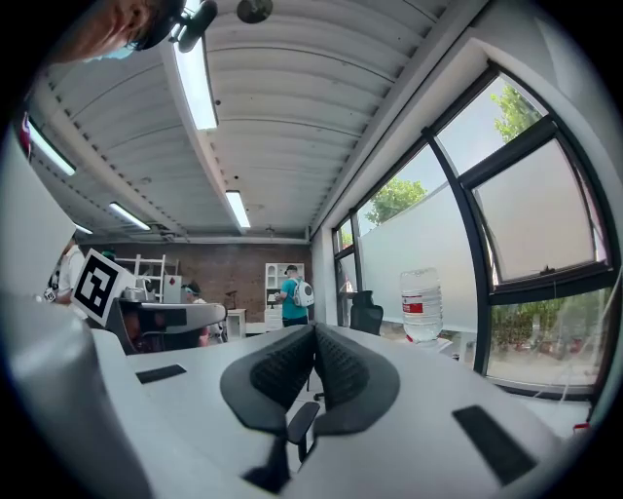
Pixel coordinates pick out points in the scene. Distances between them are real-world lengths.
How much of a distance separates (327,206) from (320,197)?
23.7 cm

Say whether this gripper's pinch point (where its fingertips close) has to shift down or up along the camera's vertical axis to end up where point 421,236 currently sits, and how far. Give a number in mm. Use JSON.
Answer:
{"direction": "up", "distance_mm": 209}

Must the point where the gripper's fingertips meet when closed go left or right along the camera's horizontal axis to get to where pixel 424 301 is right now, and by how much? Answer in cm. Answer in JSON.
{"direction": "right", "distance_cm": 62.4}

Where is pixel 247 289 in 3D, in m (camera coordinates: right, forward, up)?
(-1.853, 3.853, -1.091)

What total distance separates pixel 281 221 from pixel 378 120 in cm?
313.8

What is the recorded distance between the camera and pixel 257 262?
4086 mm

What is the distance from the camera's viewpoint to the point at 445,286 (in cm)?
108.1

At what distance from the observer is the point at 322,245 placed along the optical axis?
3.552m

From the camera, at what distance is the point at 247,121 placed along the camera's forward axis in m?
1.261

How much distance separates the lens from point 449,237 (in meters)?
1.049

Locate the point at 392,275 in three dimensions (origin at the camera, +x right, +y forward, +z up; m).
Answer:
(1.036, 1.787, -0.319)

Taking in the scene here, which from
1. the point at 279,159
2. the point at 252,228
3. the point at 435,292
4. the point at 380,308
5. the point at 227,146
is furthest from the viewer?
the point at 252,228

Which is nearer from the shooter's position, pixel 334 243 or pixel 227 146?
pixel 227 146

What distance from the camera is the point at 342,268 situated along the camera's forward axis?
133.63 inches

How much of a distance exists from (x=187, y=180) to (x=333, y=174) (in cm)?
255.4

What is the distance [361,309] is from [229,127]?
102.37 inches

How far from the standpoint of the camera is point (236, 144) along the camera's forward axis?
1.535 m

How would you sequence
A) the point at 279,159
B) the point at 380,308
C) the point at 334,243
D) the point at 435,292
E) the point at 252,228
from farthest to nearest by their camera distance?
1. the point at 252,228
2. the point at 334,243
3. the point at 279,159
4. the point at 380,308
5. the point at 435,292

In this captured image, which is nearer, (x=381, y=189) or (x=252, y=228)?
(x=381, y=189)

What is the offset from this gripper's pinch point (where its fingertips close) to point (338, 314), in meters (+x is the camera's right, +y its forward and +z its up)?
(0.576, 3.151, -1.425)

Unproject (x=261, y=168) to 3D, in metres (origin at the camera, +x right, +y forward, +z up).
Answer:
(-0.803, 2.009, 1.268)

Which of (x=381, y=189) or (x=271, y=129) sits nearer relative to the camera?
(x=271, y=129)

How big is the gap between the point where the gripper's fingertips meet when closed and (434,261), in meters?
1.625

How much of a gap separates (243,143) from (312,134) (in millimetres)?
893

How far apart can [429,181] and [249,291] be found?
440.7 centimetres

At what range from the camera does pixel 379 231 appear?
2.053 metres

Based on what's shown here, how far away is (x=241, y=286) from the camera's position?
3833 millimetres
